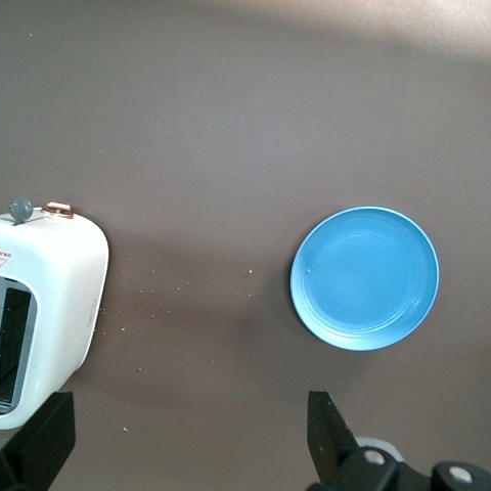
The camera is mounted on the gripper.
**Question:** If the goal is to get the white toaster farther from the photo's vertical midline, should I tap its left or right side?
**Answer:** right

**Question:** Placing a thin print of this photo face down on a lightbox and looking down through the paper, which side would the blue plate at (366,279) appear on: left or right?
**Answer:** left

